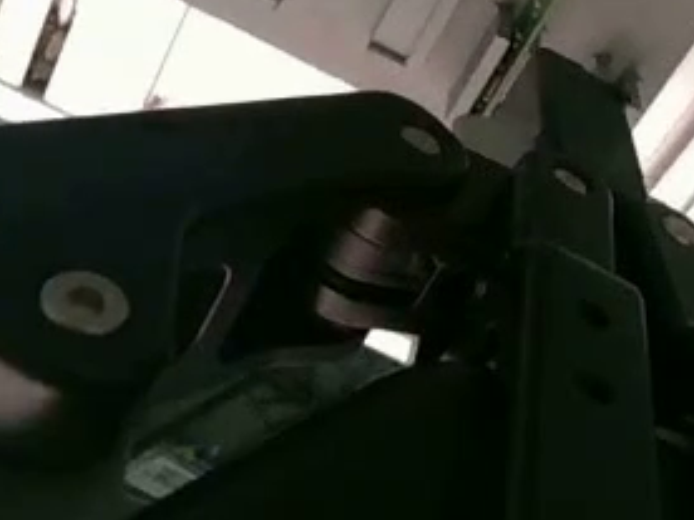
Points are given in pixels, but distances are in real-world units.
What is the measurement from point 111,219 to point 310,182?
0.074ft

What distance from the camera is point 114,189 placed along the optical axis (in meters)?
0.09

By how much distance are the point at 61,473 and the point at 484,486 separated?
0.03m

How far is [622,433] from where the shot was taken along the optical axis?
81 mm

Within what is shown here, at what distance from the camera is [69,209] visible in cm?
8.7

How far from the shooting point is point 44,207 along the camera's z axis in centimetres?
8.6

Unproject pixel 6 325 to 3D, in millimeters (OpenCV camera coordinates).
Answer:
(-24, 4, 75)

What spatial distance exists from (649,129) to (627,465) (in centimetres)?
26.6

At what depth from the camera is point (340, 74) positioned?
324 mm

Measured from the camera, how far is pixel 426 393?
8.8cm

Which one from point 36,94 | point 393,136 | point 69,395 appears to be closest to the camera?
point 69,395

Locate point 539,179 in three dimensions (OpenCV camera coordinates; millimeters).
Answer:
(23, -10, 120)

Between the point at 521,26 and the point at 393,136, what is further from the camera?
the point at 521,26

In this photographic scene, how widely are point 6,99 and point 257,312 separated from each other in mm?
281

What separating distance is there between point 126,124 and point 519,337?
0.04 meters

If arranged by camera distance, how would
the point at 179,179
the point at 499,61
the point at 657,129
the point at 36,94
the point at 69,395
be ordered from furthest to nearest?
the point at 36,94
the point at 657,129
the point at 499,61
the point at 179,179
the point at 69,395

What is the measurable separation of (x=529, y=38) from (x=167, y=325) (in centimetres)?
23.5

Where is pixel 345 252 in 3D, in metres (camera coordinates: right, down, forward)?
(0.000, -0.001, 0.113)

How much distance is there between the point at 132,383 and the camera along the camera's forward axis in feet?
0.25

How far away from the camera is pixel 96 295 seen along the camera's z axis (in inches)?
3.15

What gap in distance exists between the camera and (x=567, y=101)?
14.9 cm

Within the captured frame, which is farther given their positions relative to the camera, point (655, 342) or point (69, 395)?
point (655, 342)

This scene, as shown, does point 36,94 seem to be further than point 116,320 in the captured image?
Yes
